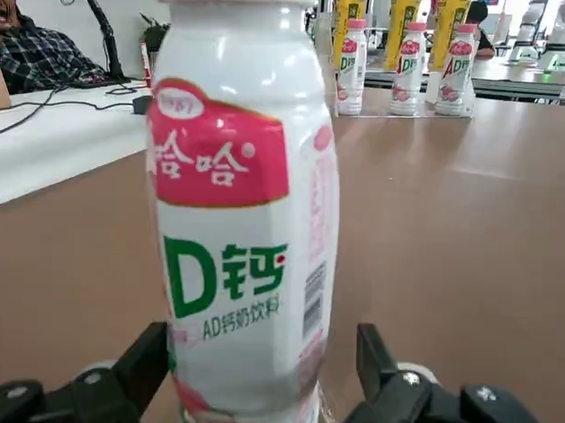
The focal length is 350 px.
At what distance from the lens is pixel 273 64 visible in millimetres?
80

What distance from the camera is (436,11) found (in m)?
0.847

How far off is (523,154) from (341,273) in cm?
49.2

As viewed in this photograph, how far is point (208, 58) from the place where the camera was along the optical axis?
7.8 centimetres

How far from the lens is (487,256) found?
1.015 ft

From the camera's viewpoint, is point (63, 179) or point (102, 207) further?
point (63, 179)

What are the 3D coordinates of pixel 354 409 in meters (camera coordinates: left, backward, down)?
(-0.016, -0.078, 0.045)

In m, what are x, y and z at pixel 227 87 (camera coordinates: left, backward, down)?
(0.012, -0.077, -0.027)

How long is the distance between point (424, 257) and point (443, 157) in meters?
0.315

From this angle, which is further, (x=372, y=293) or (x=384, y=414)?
(x=372, y=293)

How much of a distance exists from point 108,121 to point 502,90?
1686 mm

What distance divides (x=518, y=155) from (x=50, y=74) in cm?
131.2

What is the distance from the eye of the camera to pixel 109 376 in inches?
3.89

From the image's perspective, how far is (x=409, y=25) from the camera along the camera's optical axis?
78.0 centimetres

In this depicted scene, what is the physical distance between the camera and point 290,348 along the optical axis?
108 millimetres

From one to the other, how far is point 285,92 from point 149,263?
24.6cm

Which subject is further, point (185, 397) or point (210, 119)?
point (185, 397)

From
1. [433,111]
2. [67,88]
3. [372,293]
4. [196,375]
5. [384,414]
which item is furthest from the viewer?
[67,88]

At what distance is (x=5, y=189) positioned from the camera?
0.416 m

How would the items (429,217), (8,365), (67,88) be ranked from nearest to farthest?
(8,365)
(429,217)
(67,88)

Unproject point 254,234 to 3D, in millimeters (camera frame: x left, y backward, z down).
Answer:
(7, -86, 6)

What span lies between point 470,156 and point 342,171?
0.237m

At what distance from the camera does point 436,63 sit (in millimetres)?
877
